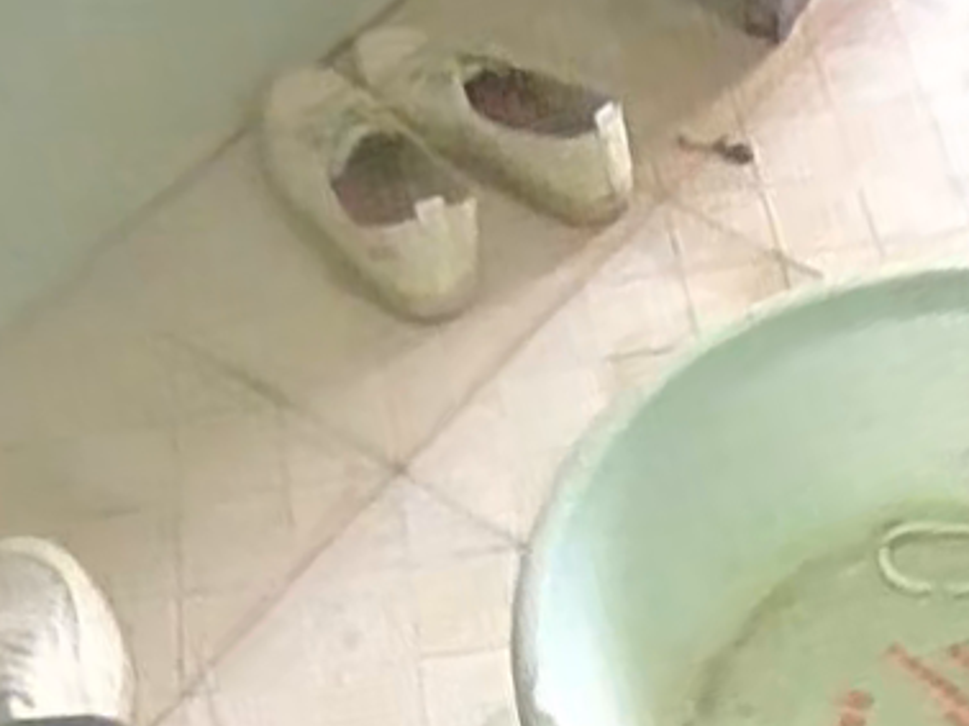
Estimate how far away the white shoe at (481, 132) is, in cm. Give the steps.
Edge pixels: (354, 73), (633, 166)
True size parallel to the image plane ≈ 22.0 cm
Size in pixels = √((633 - 354)² + (166 - 73)²) = 294 px
Focal length ≈ 1680 px
Distance from the camera = focal length · true size / size in pixels = 1680 · 22.0 / 294 = 125.7 cm
